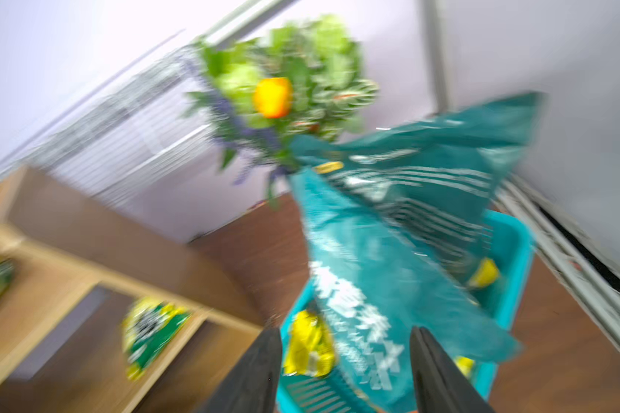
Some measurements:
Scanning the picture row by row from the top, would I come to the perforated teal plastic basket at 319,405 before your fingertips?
no
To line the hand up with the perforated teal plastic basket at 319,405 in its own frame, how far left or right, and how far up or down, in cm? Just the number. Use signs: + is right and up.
-3.5, -29.3
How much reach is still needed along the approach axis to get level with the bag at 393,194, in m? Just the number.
0.146
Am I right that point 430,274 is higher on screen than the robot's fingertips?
yes
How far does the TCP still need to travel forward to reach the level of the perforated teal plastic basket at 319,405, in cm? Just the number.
12.7
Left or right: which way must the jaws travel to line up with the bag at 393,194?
right
